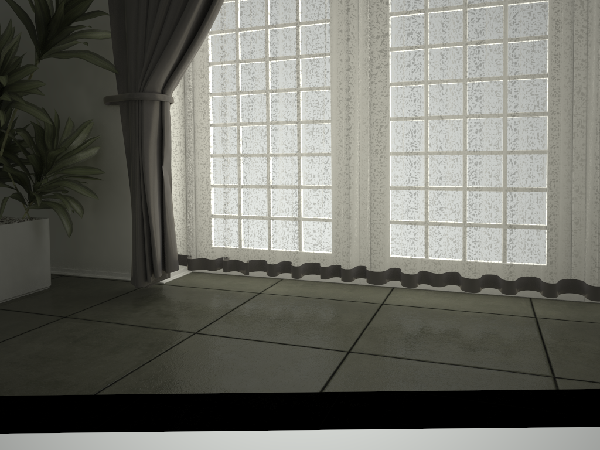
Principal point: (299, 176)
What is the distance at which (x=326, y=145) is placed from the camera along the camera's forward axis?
7.51ft

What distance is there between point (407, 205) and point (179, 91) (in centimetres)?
127

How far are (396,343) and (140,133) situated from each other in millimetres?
1404

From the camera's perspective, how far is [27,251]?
2.47m

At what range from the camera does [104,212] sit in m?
2.82

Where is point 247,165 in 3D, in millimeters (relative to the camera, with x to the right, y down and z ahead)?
(-249, -50, 2452)

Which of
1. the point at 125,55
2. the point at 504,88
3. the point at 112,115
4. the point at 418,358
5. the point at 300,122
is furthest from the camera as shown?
the point at 112,115

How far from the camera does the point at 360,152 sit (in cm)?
230

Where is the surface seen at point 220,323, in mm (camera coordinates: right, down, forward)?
(-313, 577, 2023)

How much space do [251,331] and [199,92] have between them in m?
1.19

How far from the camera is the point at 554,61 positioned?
1.95 meters

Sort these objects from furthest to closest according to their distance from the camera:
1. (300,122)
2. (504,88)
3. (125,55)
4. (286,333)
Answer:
(125,55)
(300,122)
(504,88)
(286,333)

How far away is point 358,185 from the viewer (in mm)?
2303

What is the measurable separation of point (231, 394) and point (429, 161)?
3.97 feet

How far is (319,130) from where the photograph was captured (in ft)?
7.79

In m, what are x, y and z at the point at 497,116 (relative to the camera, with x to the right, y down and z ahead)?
(0.81, -0.24, 2.11)

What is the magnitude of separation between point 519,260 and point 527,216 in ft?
0.59

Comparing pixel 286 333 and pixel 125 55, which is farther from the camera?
pixel 125 55

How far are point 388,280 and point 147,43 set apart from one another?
4.96 ft

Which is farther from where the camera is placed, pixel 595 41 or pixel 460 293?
pixel 460 293

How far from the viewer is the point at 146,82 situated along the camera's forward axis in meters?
2.32

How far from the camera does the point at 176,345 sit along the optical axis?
1796mm

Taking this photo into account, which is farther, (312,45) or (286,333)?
(312,45)
